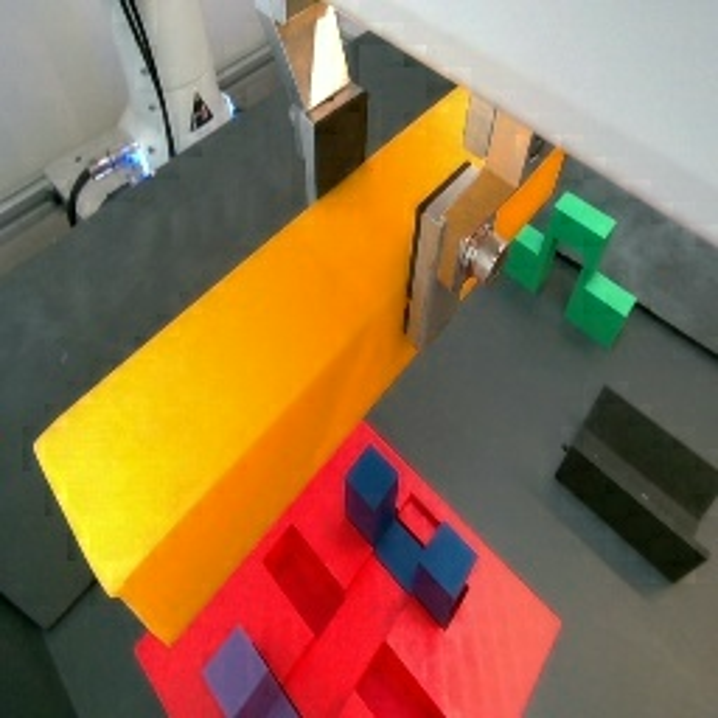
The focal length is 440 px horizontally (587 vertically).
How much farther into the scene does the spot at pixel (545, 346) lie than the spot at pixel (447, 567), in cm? 22.7 centimetres.
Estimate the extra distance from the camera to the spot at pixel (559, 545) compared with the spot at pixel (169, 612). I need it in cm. 29.8 centimetres.
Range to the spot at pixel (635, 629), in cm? 37.7 centimetres.
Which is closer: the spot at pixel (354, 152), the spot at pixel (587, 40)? The spot at pixel (587, 40).
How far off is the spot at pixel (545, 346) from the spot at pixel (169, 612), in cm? 50.1 centimetres.
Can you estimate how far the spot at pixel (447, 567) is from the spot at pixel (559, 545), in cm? 17.7 centimetres.
